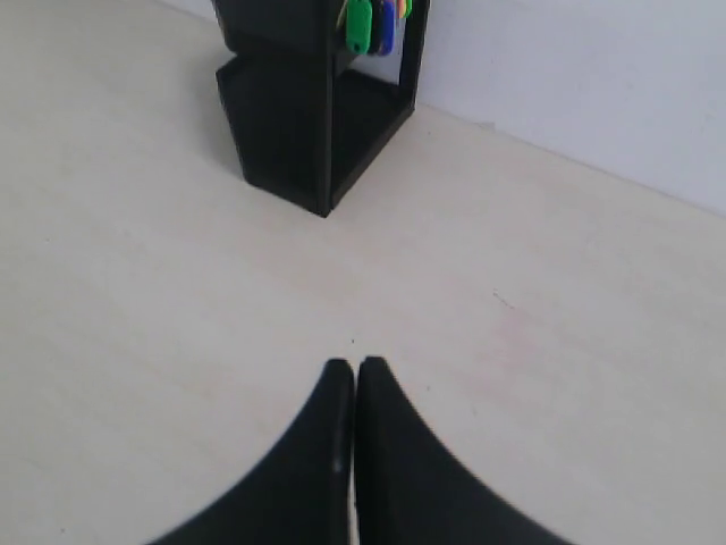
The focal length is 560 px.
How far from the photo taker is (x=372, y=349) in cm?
48.6

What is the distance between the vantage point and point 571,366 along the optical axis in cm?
48.6

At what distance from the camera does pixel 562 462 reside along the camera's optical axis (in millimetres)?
430

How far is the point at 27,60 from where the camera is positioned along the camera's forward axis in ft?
2.464

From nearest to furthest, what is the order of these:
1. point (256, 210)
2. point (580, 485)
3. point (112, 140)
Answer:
point (580, 485)
point (256, 210)
point (112, 140)

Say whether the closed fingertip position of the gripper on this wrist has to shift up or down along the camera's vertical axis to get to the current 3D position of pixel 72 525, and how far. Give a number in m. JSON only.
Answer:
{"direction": "down", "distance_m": 0.155}

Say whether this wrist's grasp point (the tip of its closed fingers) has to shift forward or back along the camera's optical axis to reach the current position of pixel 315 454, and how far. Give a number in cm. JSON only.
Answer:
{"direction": "back", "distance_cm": 4.1}

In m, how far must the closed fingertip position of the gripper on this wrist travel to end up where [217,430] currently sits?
0.346

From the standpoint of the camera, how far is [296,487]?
7.0cm

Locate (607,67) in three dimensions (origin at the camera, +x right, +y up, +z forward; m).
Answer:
(0.251, 0.185, 0.575)

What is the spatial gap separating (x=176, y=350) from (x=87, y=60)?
489 mm

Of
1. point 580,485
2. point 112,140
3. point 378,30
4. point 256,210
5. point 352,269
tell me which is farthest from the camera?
point 112,140

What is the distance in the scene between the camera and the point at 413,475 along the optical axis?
2.92 inches

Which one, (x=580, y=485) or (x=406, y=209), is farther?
(x=406, y=209)

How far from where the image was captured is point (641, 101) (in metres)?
0.578

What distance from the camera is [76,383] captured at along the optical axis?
0.450 metres

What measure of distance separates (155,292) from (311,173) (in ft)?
0.646

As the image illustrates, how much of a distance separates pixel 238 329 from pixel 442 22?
41.2 centimetres

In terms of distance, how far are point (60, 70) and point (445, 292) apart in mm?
585

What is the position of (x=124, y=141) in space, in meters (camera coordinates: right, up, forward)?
(-0.274, 0.124, 0.651)

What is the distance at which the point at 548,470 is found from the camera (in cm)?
42.5

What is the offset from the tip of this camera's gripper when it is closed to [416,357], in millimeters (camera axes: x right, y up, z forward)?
(49, -61, 362)

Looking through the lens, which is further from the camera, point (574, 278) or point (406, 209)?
point (406, 209)

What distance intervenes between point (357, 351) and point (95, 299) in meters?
0.240

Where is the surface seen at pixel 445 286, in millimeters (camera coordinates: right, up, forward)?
(81, -36, 535)

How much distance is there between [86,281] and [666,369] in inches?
20.57

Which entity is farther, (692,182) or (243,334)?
(692,182)
